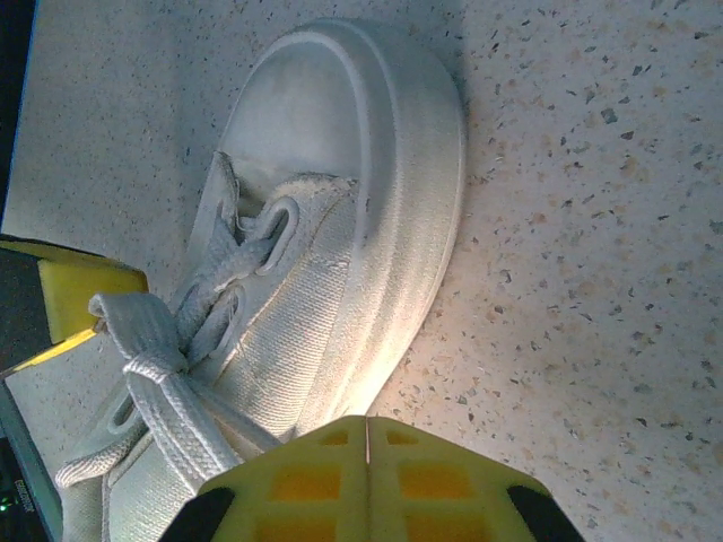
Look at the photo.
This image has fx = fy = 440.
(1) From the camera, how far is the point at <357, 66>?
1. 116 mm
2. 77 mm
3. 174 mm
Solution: 1. 116 mm
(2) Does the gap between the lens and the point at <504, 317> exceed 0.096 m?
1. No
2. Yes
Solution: 2. Yes
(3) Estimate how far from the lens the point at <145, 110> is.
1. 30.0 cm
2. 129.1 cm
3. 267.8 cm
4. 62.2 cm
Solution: 1. 30.0 cm
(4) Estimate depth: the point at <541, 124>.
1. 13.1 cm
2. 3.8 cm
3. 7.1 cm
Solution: 1. 13.1 cm
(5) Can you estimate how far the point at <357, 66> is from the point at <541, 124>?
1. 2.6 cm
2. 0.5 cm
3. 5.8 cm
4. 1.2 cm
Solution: 3. 5.8 cm
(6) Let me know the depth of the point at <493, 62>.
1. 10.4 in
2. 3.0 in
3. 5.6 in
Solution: 3. 5.6 in
